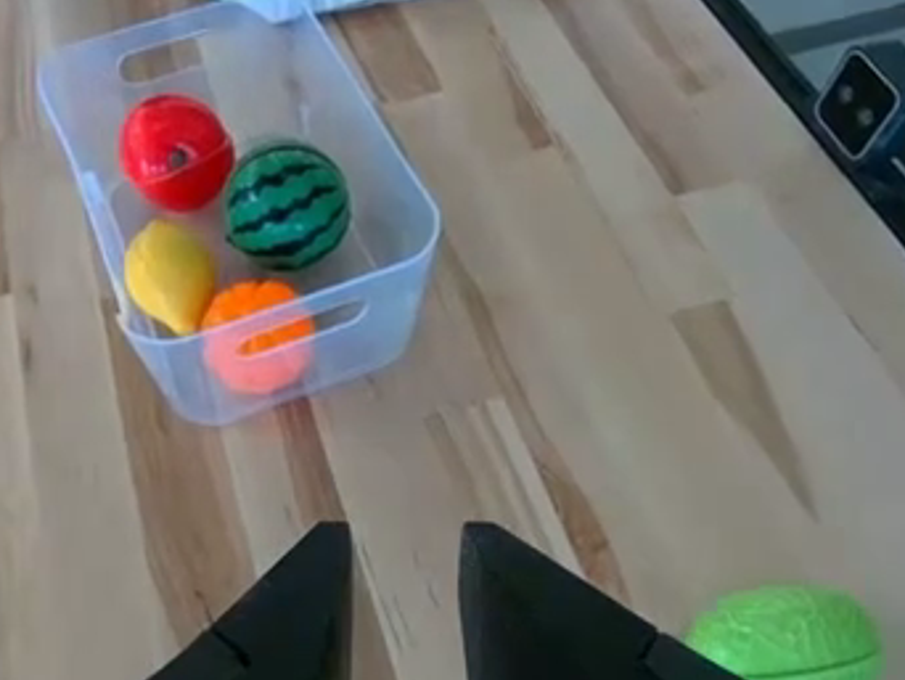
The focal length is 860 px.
If the tupperware at [363, 292] is struck on the side facing away from the red pepper at [175, 146], which way does it get knocked from the camera's view, left or right? Format: JSON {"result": "left"}
Pulling the red pepper at [175, 146] toward the side edge of the photo it's farthest from: right or left? Format: JSON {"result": "right"}
